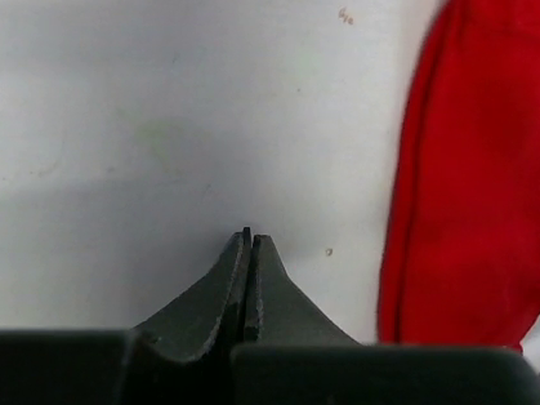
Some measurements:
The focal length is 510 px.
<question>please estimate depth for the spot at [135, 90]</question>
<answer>12.2 centimeters</answer>
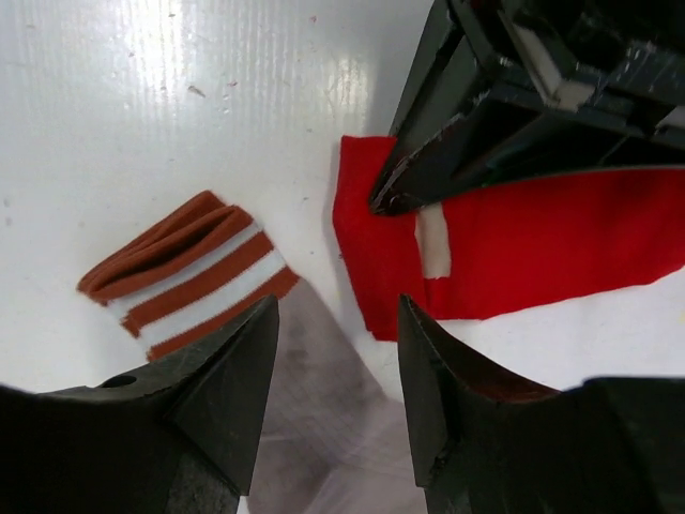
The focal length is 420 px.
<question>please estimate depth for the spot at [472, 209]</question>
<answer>19.9 centimeters</answer>
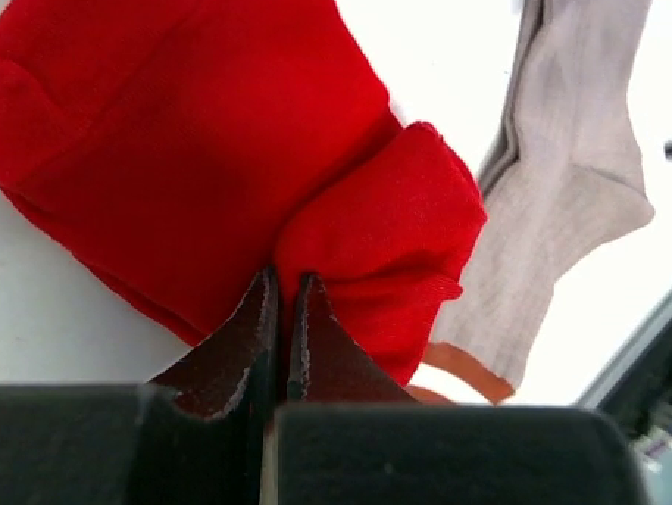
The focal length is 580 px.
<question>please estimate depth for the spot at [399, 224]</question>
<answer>14.6 centimeters</answer>
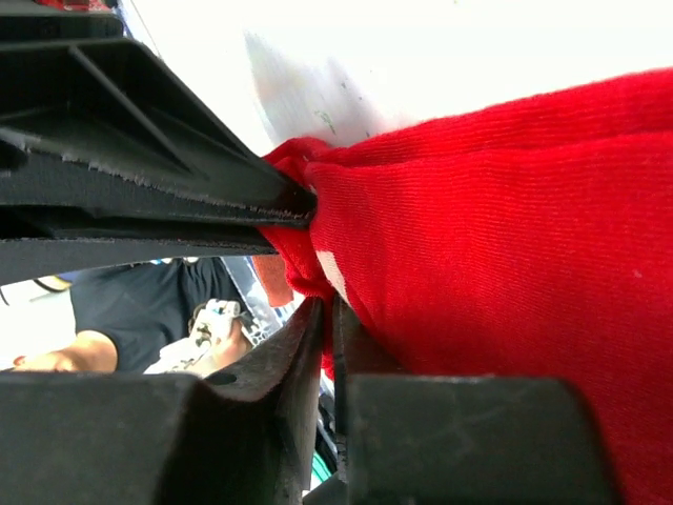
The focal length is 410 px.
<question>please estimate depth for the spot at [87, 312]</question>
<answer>122.8 centimeters</answer>
